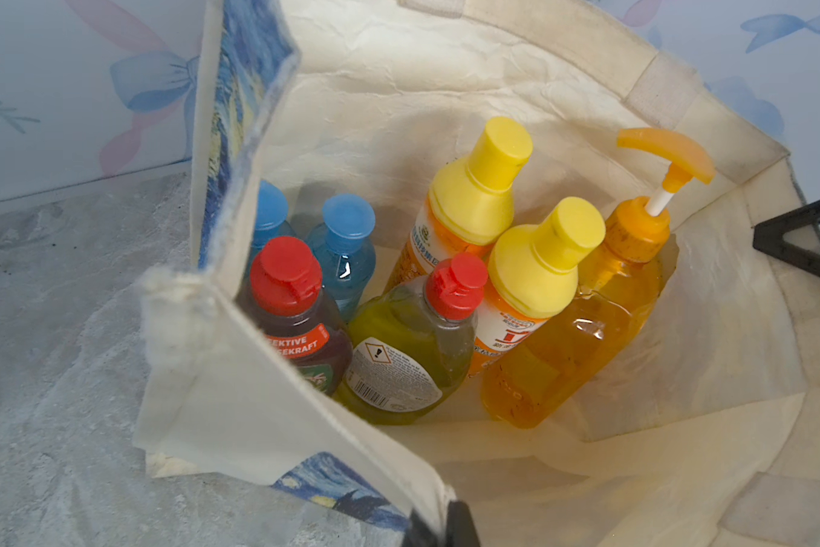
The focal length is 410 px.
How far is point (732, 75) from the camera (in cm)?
51.3
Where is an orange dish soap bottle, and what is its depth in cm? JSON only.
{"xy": [468, 209], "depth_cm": 23.2}
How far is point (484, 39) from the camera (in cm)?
20.9
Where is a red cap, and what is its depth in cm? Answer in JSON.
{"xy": [456, 282], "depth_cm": 20.8}
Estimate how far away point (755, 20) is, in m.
0.478
